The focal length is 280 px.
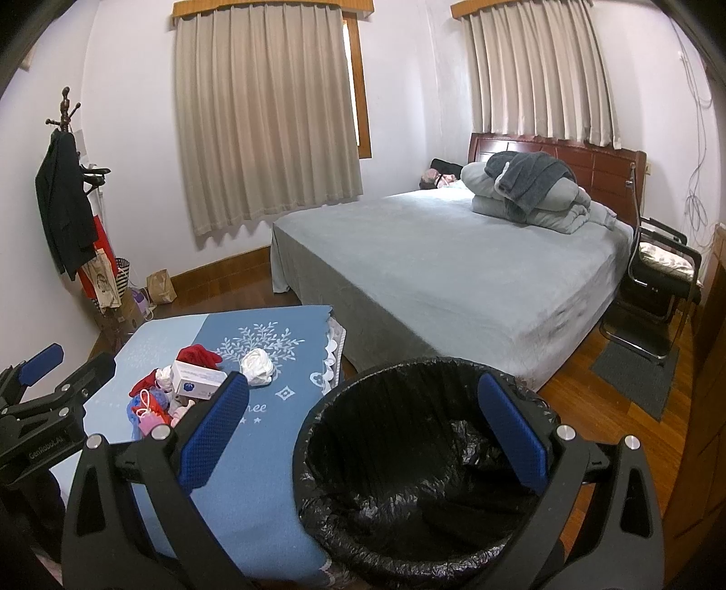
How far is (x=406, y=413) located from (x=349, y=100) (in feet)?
8.331

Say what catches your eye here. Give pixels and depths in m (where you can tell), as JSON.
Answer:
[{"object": "black liner", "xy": [409, 476], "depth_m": 0.392}, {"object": "grey mat", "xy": [636, 376]}]

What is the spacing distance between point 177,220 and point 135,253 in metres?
0.474

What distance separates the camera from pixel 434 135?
2.702 meters

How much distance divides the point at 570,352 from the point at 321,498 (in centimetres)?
102.6

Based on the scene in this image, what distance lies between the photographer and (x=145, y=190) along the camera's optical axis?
5.116 ft

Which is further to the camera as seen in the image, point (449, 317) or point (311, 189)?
point (311, 189)

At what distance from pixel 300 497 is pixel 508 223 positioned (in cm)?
147.0

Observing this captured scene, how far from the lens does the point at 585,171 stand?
4.760 feet

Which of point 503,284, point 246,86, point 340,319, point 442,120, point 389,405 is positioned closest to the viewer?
point 389,405

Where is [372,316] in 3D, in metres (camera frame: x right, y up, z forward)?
(0.025, -0.055, 0.830)

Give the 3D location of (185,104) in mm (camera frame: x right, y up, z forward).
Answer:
(-1377, 1489, 1410)

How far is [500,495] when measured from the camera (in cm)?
29.1

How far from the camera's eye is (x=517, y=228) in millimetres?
1203

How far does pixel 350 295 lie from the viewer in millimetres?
937

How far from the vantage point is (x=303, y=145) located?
6.658ft

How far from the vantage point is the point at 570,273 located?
76.4 cm
